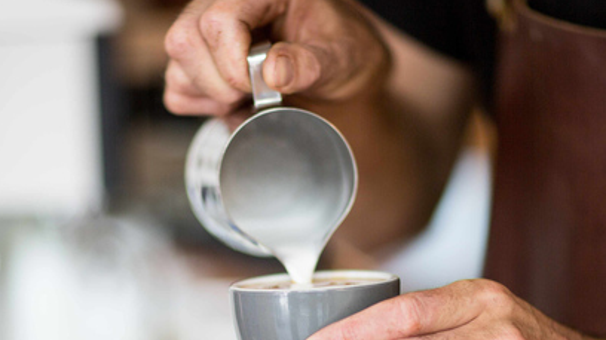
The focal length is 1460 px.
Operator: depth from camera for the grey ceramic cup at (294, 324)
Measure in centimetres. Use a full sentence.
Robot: The distance between the lens and the grey ceramic cup at (294, 324) is 72 cm.
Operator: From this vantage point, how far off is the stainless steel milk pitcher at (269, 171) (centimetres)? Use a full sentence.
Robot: The z-distance from the camera to the stainless steel milk pitcher at (269, 171) is 78 cm.
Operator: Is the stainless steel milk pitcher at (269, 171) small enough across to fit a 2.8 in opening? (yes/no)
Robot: no
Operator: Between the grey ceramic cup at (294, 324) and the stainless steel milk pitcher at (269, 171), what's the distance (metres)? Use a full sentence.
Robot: The grey ceramic cup at (294, 324) and the stainless steel milk pitcher at (269, 171) sit about 0.10 m from each other.
